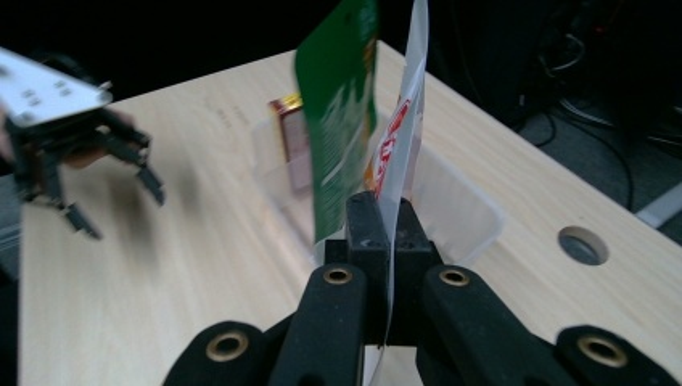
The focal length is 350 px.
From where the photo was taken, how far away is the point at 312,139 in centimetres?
22.2

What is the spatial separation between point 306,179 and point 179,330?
199 millimetres

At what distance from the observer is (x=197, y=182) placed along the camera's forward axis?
1.440ft

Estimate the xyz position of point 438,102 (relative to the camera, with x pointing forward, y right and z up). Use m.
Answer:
(0.540, 0.151, 0.141)

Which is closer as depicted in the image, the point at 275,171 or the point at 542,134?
the point at 275,171

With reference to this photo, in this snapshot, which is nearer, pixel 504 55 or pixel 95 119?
pixel 95 119

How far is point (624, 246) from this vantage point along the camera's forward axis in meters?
0.37

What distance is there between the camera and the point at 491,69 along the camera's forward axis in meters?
1.39

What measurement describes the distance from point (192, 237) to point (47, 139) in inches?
6.15

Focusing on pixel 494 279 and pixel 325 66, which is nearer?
pixel 325 66

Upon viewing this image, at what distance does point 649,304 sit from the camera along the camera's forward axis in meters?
0.33

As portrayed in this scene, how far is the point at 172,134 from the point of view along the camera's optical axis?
0.50m

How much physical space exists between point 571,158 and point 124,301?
155.4cm

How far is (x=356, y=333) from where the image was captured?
2.16 inches

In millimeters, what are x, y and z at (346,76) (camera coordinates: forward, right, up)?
(241, 4, 80)

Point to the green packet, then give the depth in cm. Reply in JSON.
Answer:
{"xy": [341, 113], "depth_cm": 24.7}

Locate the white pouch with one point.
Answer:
(407,121)

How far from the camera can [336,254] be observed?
0.09 metres

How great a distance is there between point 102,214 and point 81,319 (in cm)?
13.0
